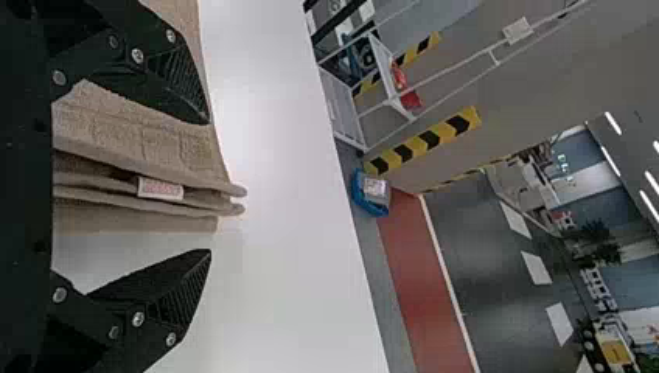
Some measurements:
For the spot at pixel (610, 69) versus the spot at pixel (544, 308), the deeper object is the spot at pixel (544, 308).
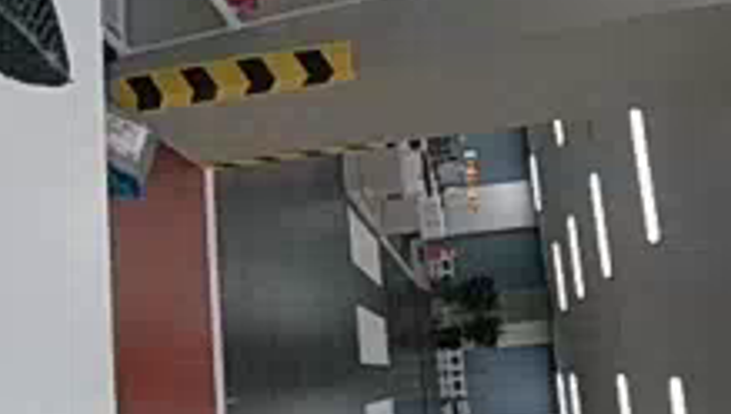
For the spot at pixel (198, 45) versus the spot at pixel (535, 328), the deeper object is the spot at pixel (535, 328).
